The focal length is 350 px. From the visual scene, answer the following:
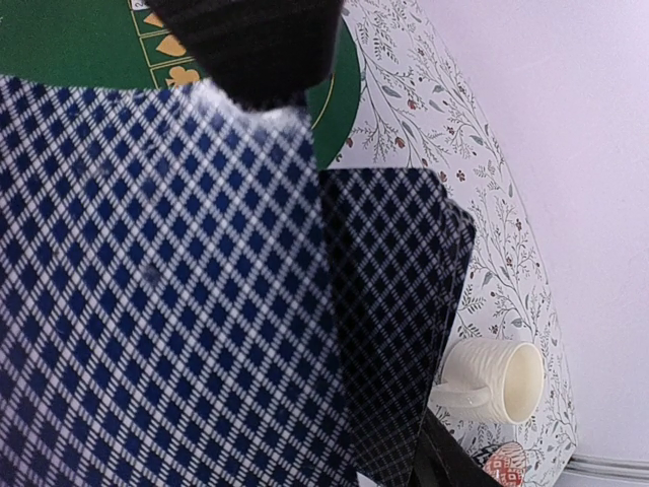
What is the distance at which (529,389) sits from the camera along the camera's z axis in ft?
1.053

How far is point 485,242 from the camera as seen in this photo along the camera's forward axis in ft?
1.430

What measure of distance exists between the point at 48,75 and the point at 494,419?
55.0cm

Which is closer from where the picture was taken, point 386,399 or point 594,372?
point 386,399

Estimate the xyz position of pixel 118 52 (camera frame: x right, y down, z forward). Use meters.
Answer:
(-0.202, -0.183, 0.257)

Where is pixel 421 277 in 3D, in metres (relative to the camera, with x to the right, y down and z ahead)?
(0.017, 0.006, 0.060)

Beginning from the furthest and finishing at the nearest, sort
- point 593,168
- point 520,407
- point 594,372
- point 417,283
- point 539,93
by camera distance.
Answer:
1. point 594,372
2. point 539,93
3. point 593,168
4. point 520,407
5. point 417,283

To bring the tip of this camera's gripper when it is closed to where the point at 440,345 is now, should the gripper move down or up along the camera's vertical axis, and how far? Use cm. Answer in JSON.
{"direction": "up", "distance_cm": 3.2}

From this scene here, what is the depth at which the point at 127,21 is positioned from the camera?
26.6 cm

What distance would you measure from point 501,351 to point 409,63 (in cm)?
40.1

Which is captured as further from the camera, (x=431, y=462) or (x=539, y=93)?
(x=539, y=93)

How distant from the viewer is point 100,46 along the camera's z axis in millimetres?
250

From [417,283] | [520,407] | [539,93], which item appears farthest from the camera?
[539,93]

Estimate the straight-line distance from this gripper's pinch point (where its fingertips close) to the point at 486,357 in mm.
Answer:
282

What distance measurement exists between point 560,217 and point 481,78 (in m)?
0.261

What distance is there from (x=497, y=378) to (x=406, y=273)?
30.1 cm

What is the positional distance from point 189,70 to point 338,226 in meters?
0.311

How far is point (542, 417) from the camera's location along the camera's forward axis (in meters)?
0.438

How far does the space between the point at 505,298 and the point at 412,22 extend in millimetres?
461

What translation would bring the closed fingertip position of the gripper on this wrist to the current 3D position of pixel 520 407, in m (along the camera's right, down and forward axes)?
(0.214, 0.132, 0.218)

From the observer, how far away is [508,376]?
34.2 centimetres

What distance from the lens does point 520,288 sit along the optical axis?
0.458 metres

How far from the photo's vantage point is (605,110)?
0.345 meters

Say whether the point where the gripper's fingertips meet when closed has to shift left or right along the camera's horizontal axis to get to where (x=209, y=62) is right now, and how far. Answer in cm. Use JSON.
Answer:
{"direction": "left", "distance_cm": 1.7}

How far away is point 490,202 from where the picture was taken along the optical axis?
18.13 inches

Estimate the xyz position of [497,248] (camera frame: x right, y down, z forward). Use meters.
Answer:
(0.241, 0.009, 0.448)

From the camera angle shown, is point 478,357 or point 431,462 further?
point 478,357
